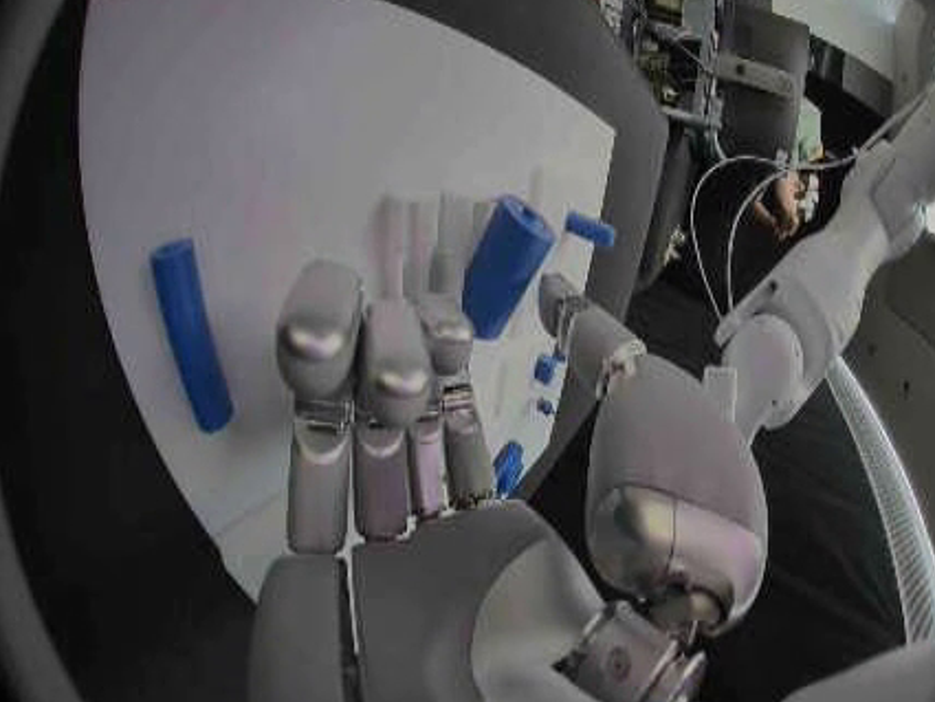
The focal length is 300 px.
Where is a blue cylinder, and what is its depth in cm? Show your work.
Location: (513, 245)
Endpoints: (473, 255), (528, 283)
Apparent size = sqrt((528 - 473)^2 + (283 - 255)^2) = 62 px
Actual size ≈ 3.3 cm
Depth = focal length * actual size / apparent size = 300 * 3.3 / 62 = 16.0 cm
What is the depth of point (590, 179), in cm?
27.5
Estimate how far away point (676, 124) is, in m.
1.08
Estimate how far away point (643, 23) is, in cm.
85.9
